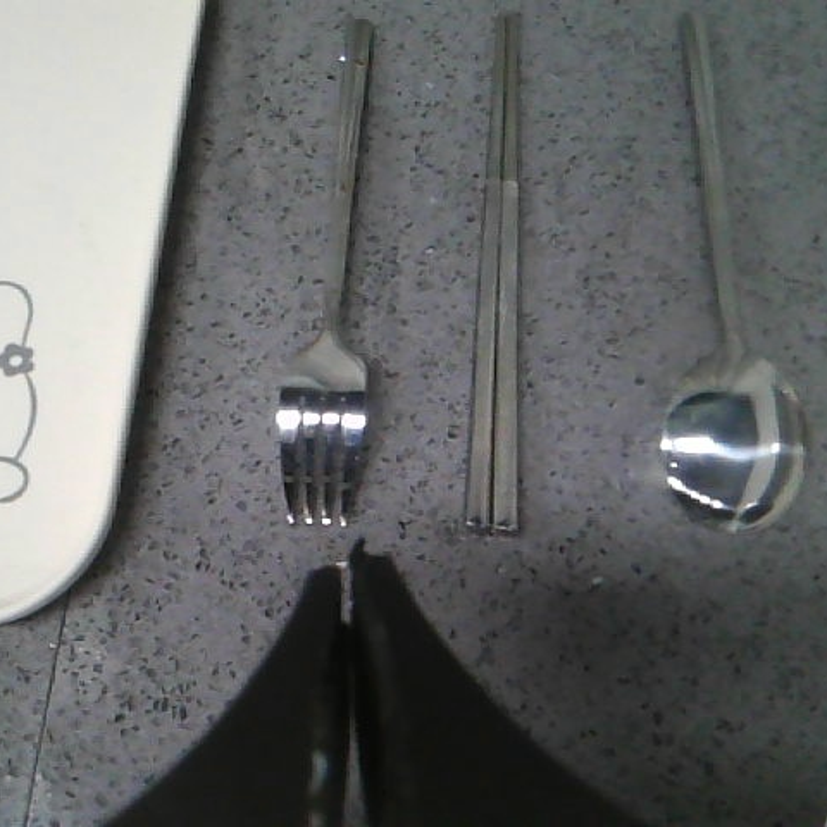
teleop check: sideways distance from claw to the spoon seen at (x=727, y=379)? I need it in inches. Probably 4.2 in to the right.
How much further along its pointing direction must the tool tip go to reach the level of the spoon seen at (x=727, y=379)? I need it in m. Roughly 0.128 m ahead of the tips.
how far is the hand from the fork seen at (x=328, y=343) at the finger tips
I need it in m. Estimated at 0.129 m.
